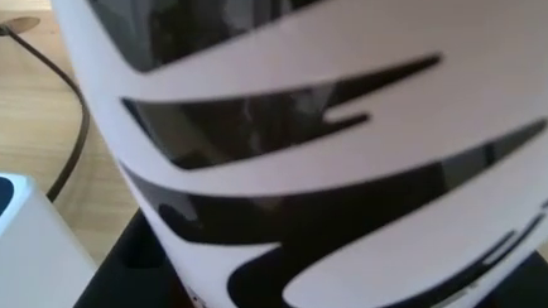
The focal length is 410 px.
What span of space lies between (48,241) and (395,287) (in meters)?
0.135

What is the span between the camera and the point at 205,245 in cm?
6.1

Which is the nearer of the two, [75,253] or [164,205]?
[164,205]

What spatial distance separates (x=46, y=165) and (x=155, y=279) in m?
0.217

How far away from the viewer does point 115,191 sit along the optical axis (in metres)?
0.235

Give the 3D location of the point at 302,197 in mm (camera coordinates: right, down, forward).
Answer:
(3, 5, 50)

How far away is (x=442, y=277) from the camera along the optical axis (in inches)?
2.41

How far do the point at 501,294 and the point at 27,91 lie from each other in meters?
0.341

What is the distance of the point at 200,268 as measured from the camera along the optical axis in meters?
0.067

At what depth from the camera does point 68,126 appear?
282 mm

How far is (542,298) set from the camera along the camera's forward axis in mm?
75

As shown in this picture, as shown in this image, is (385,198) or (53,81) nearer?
(385,198)

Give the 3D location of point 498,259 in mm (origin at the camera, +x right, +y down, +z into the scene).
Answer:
(34, 16, 61)

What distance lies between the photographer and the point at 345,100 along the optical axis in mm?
42

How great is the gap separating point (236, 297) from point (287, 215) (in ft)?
0.075

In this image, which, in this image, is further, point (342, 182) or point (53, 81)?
point (53, 81)

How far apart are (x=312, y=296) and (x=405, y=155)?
0.028 m

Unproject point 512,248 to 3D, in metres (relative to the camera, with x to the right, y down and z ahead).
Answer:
(0.035, 0.014, 0.060)

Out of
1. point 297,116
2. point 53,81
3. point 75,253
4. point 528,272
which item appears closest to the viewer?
point 297,116

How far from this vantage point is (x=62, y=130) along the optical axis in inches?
11.04

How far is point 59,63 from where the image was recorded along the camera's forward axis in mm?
334

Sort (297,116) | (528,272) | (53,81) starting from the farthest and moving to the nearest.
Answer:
1. (53,81)
2. (528,272)
3. (297,116)
